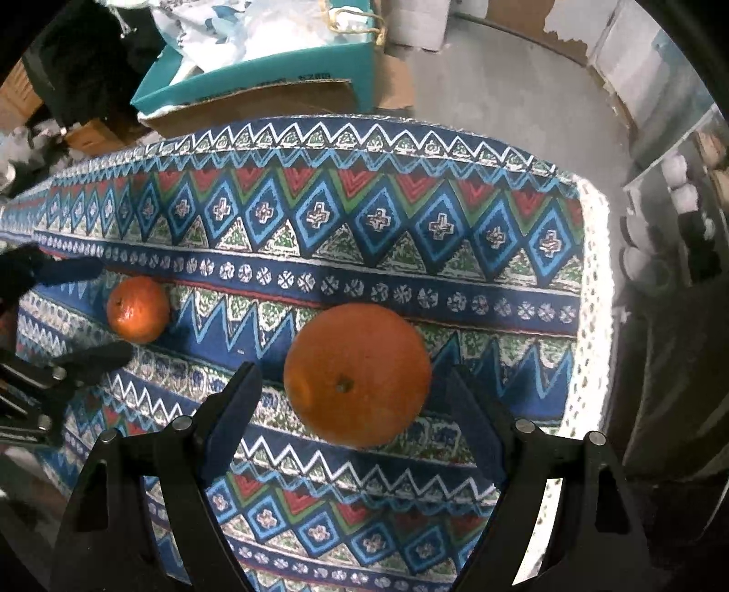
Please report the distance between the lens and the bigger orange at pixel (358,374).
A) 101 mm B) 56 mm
A
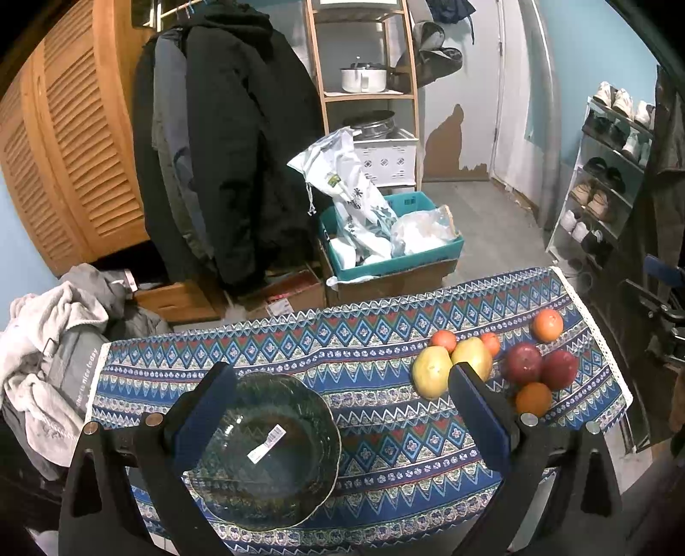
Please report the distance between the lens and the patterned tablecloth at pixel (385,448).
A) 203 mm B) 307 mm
B
